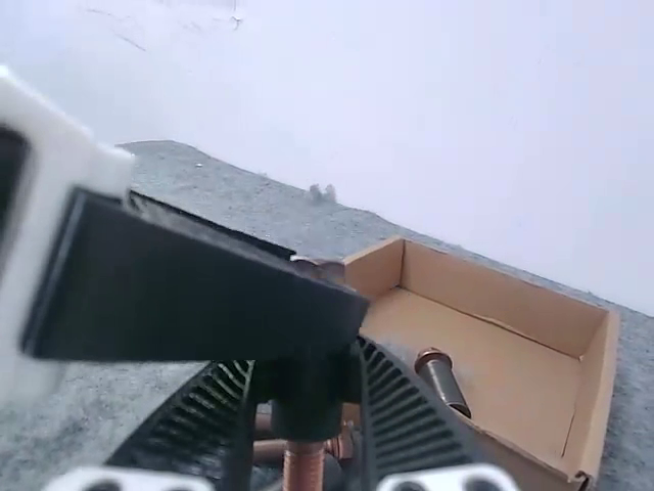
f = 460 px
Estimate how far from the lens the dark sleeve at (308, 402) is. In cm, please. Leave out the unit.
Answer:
11.2
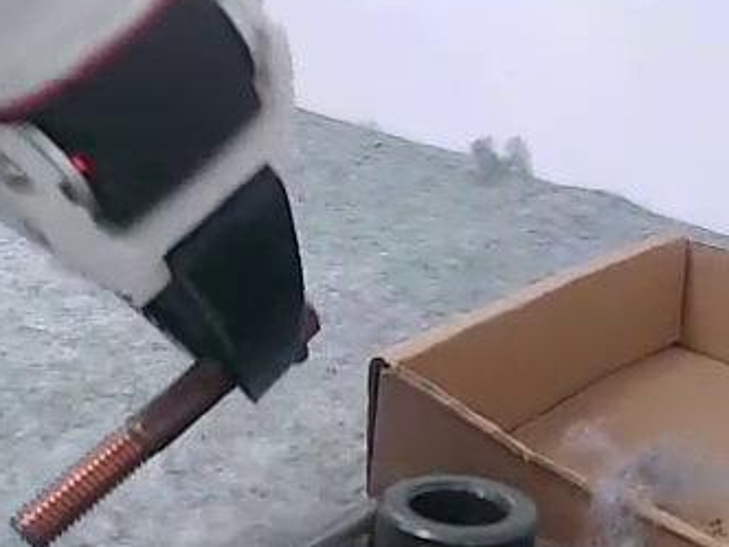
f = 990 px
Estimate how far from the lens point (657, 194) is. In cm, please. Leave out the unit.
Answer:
47.3
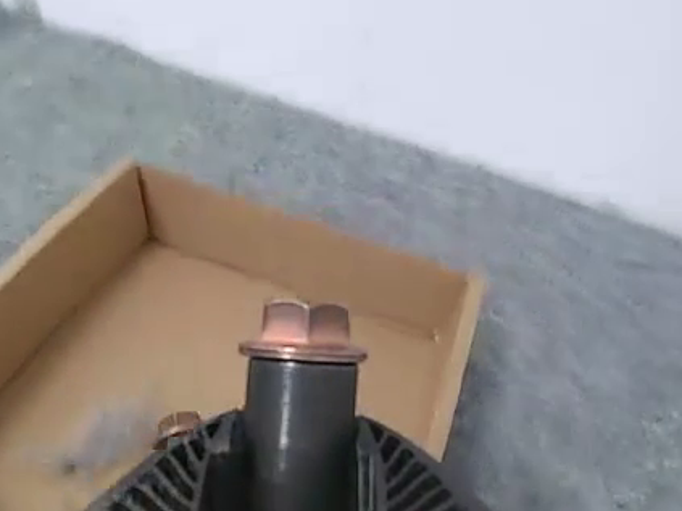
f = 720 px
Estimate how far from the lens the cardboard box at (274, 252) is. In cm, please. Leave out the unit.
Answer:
29.3
